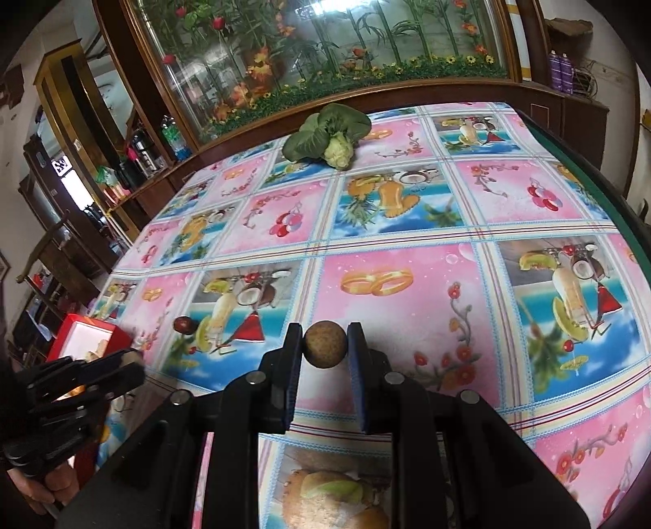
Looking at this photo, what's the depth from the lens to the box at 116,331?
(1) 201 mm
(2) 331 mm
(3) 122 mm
(1)
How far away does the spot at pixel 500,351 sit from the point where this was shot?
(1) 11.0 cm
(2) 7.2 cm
(1)
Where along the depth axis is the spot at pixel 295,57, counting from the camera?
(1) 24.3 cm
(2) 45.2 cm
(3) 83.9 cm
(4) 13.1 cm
(3)
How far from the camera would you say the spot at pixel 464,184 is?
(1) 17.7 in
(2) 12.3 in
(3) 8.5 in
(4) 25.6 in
(3)
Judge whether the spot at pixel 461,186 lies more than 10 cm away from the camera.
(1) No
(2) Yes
(2)
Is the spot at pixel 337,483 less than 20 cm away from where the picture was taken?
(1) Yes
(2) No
(1)
